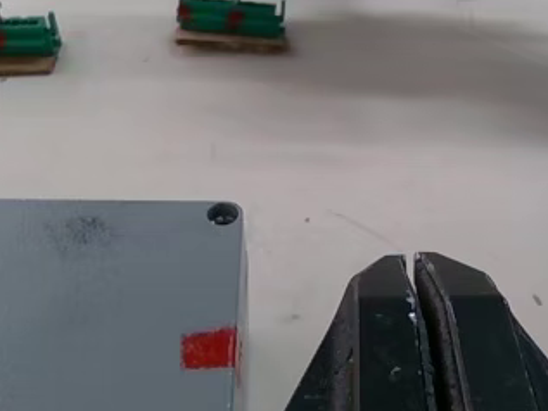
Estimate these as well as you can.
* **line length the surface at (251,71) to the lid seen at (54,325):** 0.177 m
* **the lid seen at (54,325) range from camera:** 0.144 m
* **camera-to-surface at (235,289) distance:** 0.151 m
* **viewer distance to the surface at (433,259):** 0.085 m
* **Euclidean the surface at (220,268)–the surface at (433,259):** 0.078 m
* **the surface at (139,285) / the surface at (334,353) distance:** 0.086 m
